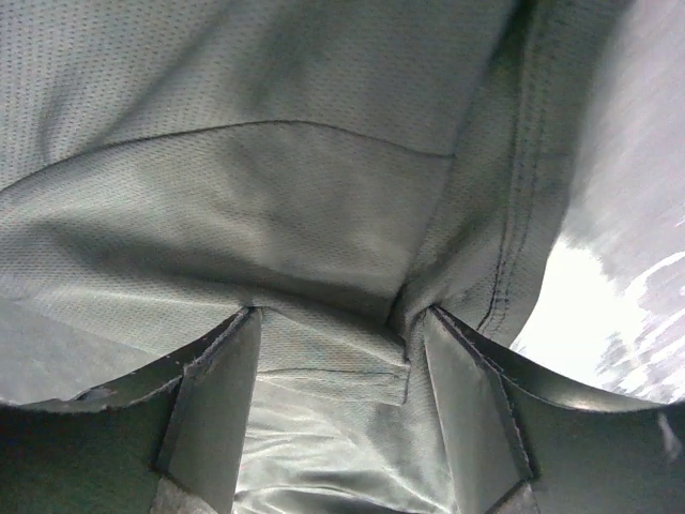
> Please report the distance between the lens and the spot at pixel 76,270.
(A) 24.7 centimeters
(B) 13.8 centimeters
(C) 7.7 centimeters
B
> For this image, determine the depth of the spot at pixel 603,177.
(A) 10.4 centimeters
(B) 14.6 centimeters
A
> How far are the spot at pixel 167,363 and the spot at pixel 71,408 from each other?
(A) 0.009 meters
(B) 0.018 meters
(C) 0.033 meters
C
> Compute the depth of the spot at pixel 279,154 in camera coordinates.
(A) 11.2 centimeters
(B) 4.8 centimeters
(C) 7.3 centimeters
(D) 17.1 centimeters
A
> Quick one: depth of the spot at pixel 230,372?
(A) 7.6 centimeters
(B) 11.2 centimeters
B
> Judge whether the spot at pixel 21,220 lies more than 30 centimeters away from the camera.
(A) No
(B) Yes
A
